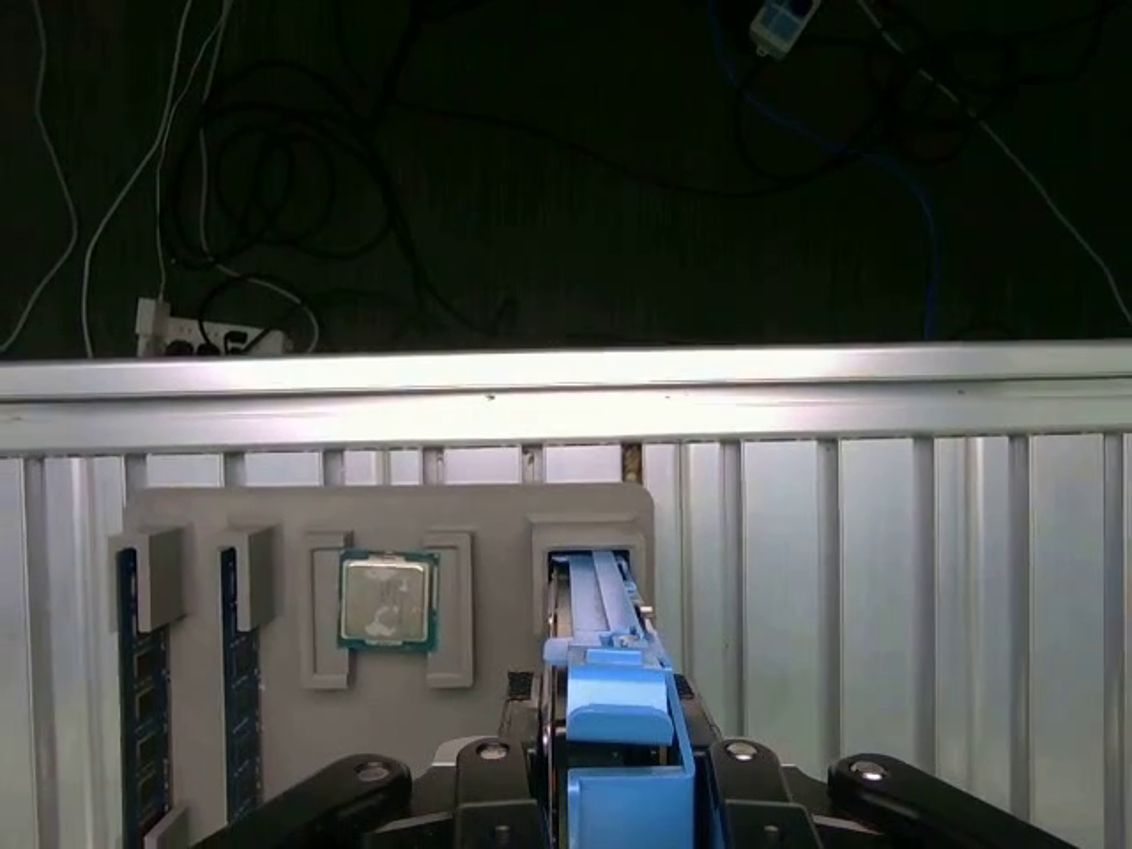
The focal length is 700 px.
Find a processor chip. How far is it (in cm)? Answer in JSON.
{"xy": [386, 604], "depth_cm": 26.1}
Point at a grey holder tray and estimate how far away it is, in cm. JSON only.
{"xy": [480, 513], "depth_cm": 27.1}
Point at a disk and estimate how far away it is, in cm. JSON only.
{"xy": [611, 710], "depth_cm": 12.0}
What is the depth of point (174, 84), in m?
1.095
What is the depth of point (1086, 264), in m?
1.132
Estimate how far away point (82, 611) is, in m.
0.279
